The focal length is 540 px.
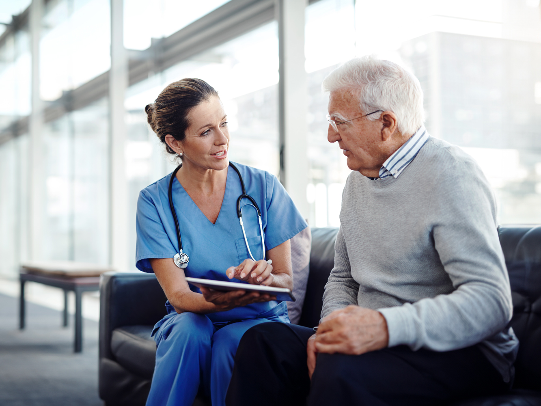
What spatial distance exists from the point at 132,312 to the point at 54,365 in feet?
3.75

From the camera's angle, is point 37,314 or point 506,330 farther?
point 37,314

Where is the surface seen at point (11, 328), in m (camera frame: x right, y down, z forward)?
(-2.11, 1.02, 4.40)

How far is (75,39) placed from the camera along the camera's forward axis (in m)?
6.23

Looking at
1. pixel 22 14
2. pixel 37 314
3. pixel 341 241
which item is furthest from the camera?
pixel 22 14

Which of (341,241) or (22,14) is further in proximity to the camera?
(22,14)

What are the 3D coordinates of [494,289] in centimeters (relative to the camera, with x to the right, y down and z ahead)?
(44, 17, 105)

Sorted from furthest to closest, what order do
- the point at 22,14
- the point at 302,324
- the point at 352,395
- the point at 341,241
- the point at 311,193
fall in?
the point at 22,14 > the point at 311,193 > the point at 302,324 > the point at 341,241 > the point at 352,395

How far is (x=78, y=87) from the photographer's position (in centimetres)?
625

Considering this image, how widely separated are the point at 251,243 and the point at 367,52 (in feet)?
2.17

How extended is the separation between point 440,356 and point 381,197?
391 millimetres

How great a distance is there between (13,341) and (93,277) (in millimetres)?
877

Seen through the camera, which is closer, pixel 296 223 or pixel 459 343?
pixel 459 343

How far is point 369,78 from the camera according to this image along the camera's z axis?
4.21ft

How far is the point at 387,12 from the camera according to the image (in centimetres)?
282

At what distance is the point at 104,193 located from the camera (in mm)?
5858

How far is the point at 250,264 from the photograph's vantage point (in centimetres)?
144

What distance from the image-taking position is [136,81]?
496 centimetres

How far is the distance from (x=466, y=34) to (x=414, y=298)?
159cm

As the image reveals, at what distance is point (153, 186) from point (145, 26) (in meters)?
3.54

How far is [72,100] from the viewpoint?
6415 mm

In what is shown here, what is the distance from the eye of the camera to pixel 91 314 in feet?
16.6

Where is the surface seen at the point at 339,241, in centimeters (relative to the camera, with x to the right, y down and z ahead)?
(19, 11, 149)
